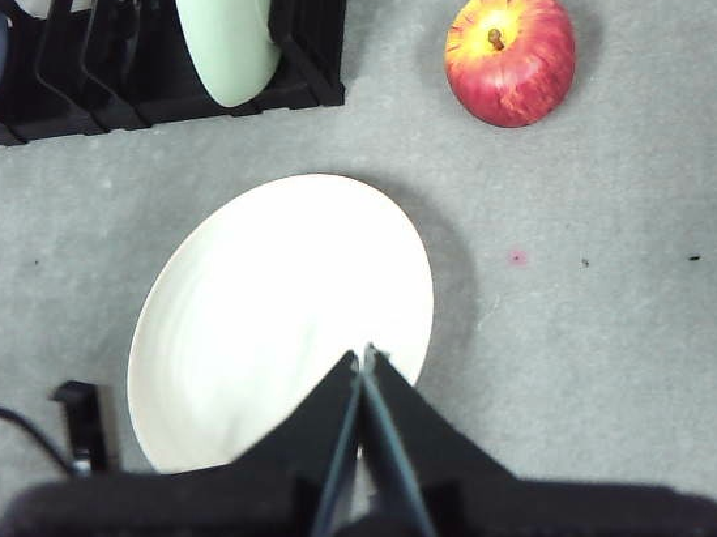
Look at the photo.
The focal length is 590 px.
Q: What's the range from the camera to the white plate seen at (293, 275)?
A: 39.0 centimetres.
